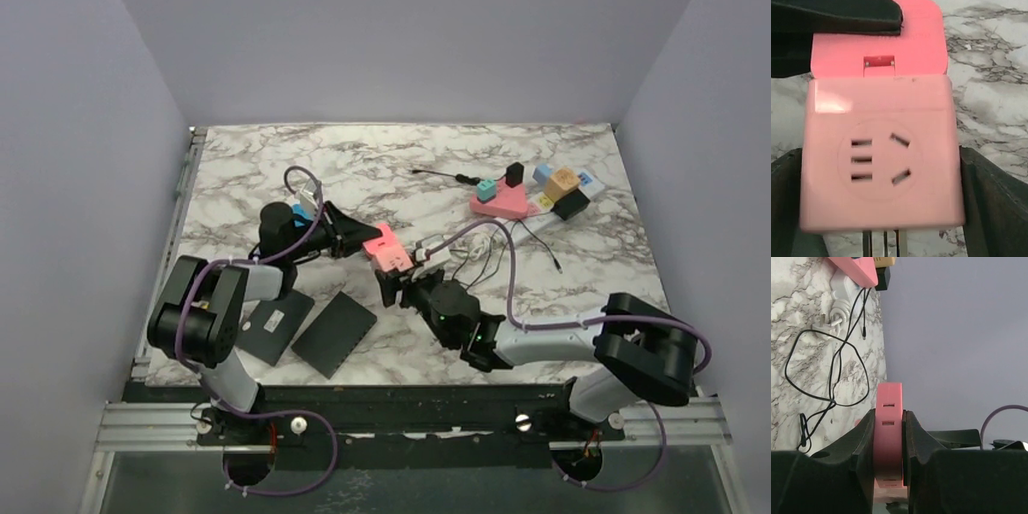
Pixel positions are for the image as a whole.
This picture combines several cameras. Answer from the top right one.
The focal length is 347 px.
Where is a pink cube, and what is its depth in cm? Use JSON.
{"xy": [881, 158], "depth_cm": 12.8}
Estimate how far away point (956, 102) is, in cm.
33.3
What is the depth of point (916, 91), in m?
0.139
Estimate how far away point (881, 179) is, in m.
0.126
